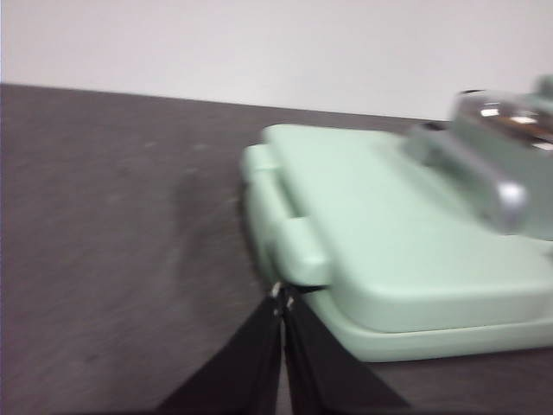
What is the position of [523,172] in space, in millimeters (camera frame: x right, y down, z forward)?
(211, -31, 346)

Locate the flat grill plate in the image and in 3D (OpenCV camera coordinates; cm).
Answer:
[380,234], at (6.8, 1.9, 27.5)

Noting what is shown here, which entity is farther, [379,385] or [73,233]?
[73,233]

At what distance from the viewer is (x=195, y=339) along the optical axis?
28.0cm

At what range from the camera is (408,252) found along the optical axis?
264 millimetres

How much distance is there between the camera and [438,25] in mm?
733

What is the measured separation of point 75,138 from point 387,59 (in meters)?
0.556

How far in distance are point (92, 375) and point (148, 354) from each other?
34 mm

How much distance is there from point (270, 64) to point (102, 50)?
0.273 m

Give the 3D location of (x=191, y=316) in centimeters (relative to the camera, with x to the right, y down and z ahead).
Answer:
(-6.9, 8.2, 29.6)

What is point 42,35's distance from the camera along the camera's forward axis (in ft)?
1.942

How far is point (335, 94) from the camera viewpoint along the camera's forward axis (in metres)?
0.762

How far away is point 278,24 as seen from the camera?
2.182 ft

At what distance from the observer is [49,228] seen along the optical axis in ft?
1.151

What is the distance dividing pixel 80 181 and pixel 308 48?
45.9cm

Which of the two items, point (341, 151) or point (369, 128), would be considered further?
point (369, 128)

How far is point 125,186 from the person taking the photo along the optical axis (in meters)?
0.430
